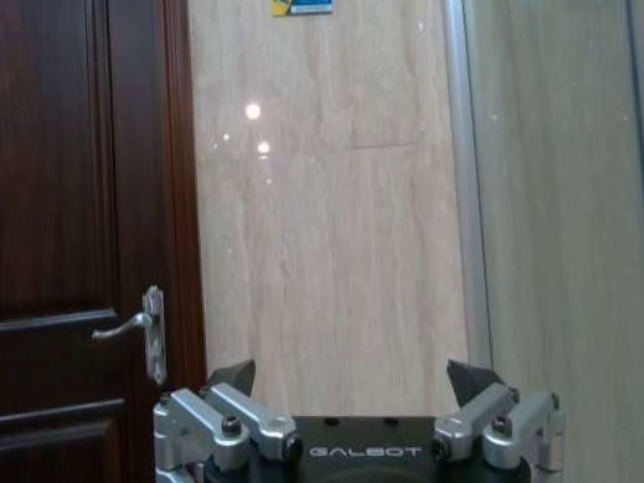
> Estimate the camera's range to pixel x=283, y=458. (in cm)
13.5 cm
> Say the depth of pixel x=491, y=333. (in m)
0.776 m
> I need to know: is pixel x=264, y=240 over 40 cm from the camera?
yes
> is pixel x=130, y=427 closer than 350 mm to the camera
no
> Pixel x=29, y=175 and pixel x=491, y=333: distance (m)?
0.970 m
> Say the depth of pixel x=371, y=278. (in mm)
794 mm
